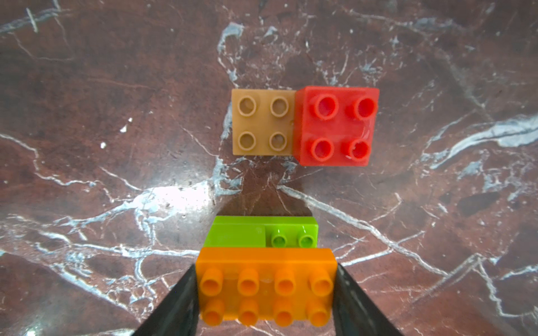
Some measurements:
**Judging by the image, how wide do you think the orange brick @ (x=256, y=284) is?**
around 0.032m

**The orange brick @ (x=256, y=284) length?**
around 0.058m

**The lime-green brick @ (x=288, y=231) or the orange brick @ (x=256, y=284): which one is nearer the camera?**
the orange brick

